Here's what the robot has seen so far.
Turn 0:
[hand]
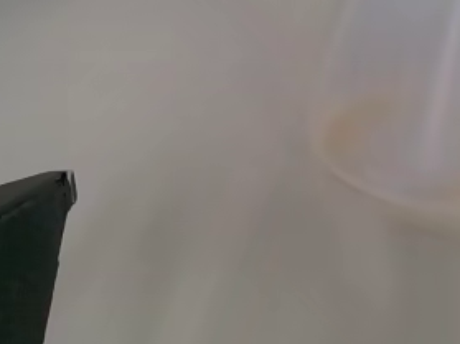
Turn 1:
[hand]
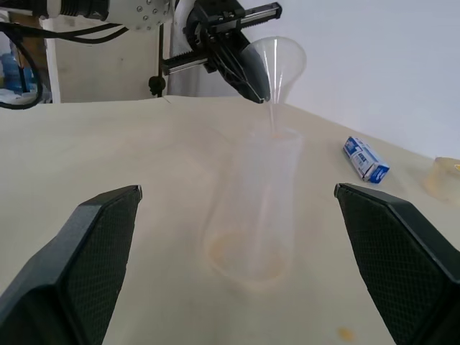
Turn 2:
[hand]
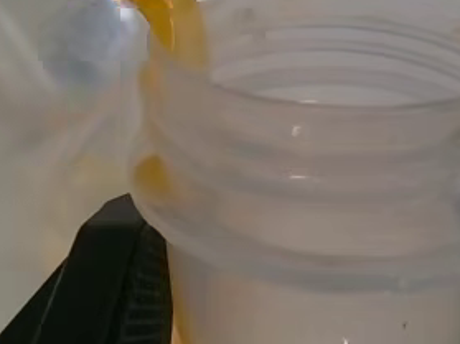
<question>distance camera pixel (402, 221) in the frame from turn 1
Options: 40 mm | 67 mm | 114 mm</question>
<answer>67 mm</answer>
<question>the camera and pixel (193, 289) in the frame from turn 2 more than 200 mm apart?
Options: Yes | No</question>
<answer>No</answer>
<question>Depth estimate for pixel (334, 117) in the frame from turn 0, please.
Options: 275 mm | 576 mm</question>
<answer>275 mm</answer>
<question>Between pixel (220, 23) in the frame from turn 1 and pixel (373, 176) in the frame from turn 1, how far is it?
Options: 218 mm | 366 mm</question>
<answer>366 mm</answer>
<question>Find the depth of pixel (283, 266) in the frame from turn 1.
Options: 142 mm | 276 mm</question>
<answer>276 mm</answer>
